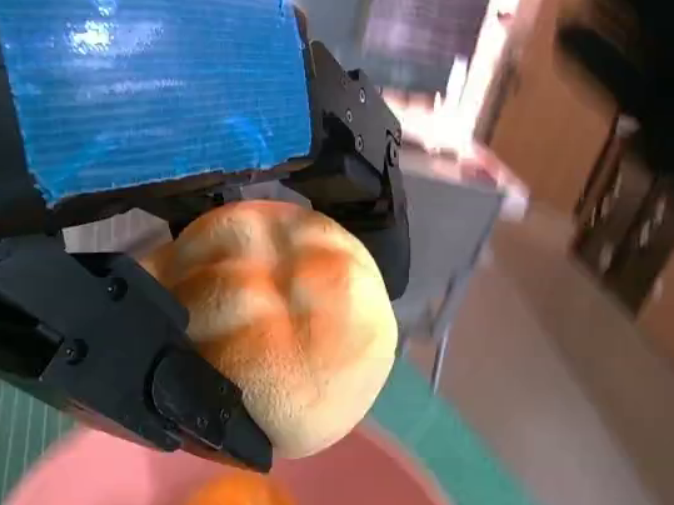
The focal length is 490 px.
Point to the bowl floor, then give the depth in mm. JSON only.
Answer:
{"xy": [375, 501], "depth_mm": 270}

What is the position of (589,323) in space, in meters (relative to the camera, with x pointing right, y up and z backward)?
(1.199, -0.335, -2.388)

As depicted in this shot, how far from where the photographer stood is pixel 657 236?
2.426 metres

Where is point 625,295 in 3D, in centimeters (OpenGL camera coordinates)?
(145.3, -21.7, -253.2)

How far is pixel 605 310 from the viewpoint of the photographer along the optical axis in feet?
8.411

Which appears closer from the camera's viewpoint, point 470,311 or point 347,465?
point 347,465

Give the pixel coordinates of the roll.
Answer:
[290, 338]

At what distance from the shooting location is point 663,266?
2343 mm

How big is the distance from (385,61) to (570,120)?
2570 millimetres

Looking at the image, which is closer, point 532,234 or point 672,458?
point 672,458

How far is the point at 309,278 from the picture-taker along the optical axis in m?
0.129

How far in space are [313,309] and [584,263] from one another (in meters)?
3.155

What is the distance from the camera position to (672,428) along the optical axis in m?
1.796

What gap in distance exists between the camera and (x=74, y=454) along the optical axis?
8.49 inches

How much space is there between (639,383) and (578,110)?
6.342ft

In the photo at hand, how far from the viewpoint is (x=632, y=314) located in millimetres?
2460

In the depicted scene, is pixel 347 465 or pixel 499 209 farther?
pixel 499 209

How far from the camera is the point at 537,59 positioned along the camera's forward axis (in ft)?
11.855

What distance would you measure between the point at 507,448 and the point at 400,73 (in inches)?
44.85
